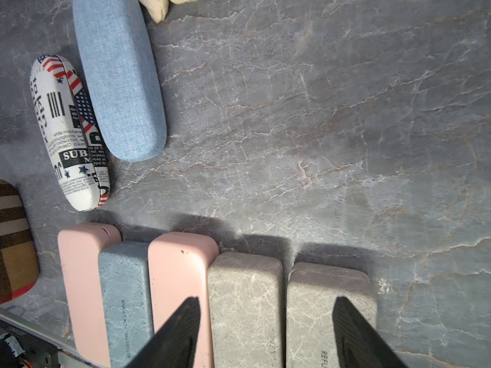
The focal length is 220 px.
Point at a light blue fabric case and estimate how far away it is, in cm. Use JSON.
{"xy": [110, 27], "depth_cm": 18.4}
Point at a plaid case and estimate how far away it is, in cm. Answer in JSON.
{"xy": [5, 232], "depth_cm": 28.9}
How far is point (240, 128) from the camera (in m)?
0.198
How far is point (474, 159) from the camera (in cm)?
15.0
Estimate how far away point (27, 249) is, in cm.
31.1
